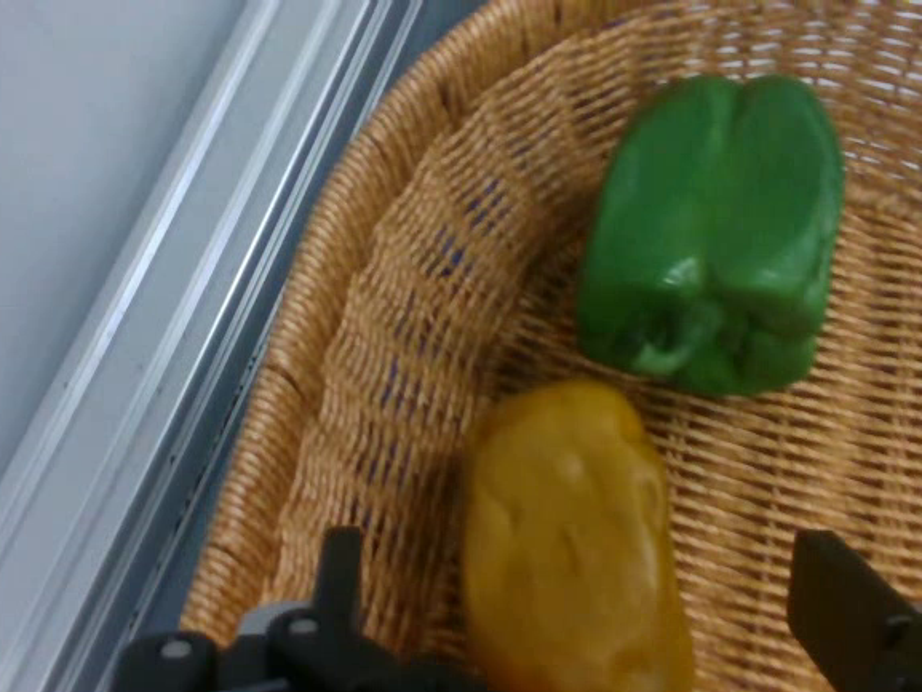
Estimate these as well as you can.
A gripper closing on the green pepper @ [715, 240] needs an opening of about 0.059 metres.
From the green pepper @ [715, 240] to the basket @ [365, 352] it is 0.101 metres.
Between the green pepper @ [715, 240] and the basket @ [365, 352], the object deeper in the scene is the basket.
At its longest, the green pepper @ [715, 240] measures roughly 0.087 metres.
